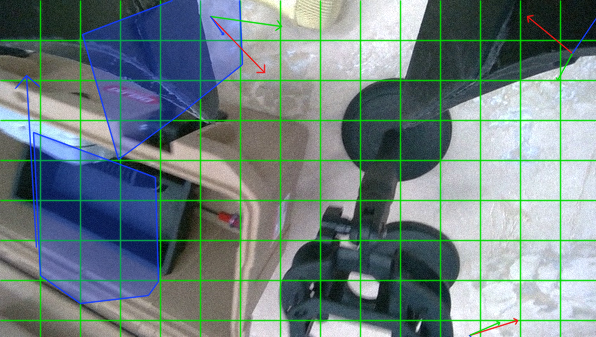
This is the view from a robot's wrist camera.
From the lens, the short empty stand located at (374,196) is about 19.3 cm away.
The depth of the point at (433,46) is 11.3 cm.
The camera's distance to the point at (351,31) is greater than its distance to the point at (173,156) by 8.4 cm.
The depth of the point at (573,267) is 31.0 cm.
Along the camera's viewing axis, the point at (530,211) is 30.3 cm out.
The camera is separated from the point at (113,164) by 37.5 cm.
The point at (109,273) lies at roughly 36.3 cm from the camera.
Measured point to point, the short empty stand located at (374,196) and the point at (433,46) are 10.3 cm apart.
